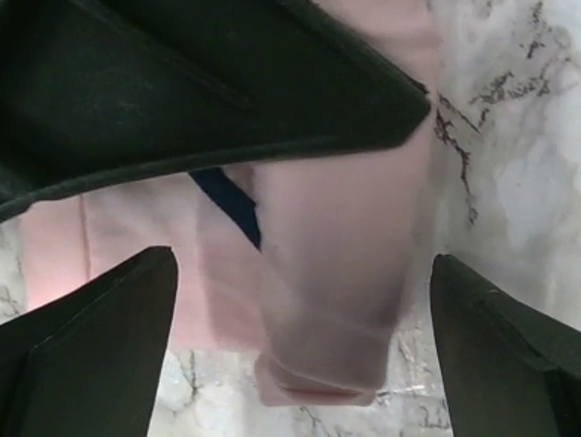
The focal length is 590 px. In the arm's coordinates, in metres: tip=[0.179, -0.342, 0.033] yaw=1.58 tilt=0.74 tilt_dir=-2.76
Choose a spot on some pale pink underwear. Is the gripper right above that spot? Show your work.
Pale pink underwear: pixel (339, 204)
Spot straight below the gripper: (294, 269)
Gap right in the image: about 0.014 m
Gap up in the image: about 0.019 m
Image right, in the arm's axes = (cos(yaw), sin(yaw)) = (cos(1.58), sin(1.58)) = (-0.009, 1.000)
Image up, in the arm's axes = (-sin(yaw), cos(yaw)) = (-1.000, -0.009)
Move = gap right * image right + gap up * image up = 0.014 * (-0.009, 1.000) + 0.019 * (-1.000, -0.009) = (-0.019, 0.014) m
Target = tip + move = (0.179, -0.342) + (-0.019, 0.014) = (0.160, -0.328) m
Distance to move = sqrt((-0.019)^2 + 0.014^2) = 0.024 m
Lined up (within 0.02 m)? 0.024 >= 0.02, so no
